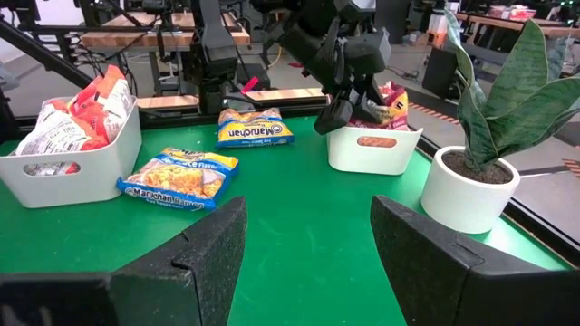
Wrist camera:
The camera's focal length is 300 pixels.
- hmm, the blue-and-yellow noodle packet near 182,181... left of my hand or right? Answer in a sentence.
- Horizontally, the blue-and-yellow noodle packet near 182,181 is offset from the gripper to the left.
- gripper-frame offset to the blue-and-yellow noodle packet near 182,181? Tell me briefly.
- Shift 14.7 cm left, 10.0 cm down and 25.2 cm forward.
